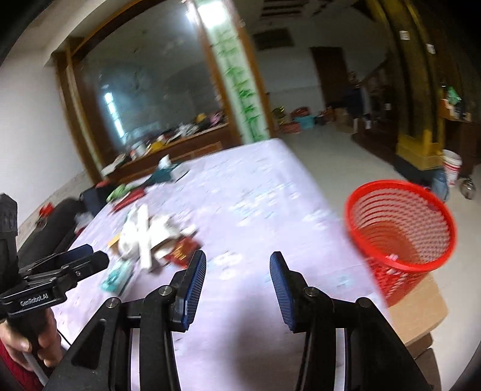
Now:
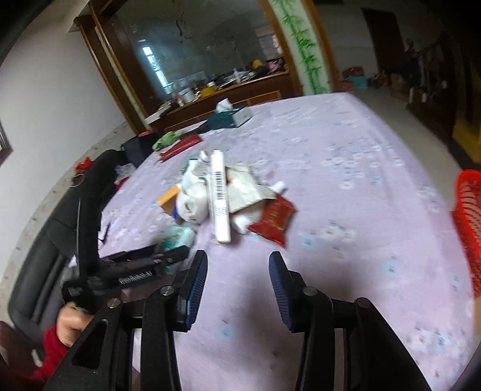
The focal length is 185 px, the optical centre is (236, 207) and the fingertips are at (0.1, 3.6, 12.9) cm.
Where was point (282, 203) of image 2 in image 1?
[187, 241]
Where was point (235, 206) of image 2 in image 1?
[153, 244]
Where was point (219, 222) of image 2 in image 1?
[143, 256]
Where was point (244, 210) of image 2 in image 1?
[162, 247]
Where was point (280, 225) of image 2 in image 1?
[184, 256]
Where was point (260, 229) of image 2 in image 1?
[170, 258]
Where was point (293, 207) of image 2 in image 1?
[198, 243]
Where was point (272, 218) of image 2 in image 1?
[179, 252]
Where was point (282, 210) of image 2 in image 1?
[187, 246]
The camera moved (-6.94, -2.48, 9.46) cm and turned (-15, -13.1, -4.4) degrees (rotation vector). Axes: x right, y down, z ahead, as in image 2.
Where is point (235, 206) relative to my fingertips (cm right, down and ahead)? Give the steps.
Match in image 1: (153, 244)
Lens distortion: too large to triangulate
Estimated depth ≈ 21.5 cm
Right of the camera = (x − centre x) × depth ÷ focal length = (235 − 236) × 21.5 ÷ 185 = -0.1 cm
Down from the camera = (y − centre y) × depth ÷ focal length = (206 − 207) × 21.5 ÷ 185 = -0.1 cm
From the fingertips = (right, down, depth) − fingertips = (-0.1, -0.1, 21.5) − (0.1, 3.6, 12.9) = (-0.2, -3.7, 8.6) cm
If I closed now, would that point be between the fingertips? no
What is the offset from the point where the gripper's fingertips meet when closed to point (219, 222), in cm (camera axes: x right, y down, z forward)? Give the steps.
Match in image 1: (143, 256)
Lens distortion: too large to triangulate
Estimated depth ≈ 21.4 cm
Right of the camera = (x − centre x) × depth ÷ focal length = (219 − 236) × 21.4 ÷ 185 = -2.0 cm
Down from the camera = (y − centre y) × depth ÷ focal length = (222 − 207) × 21.4 ÷ 185 = 1.7 cm
From the fingertips = (right, down, depth) − fingertips = (-2.0, 1.7, 21.4) − (0.1, 3.6, 12.9) = (-2.1, -1.9, 8.5) cm
If I closed now, would that point be between the fingertips? no
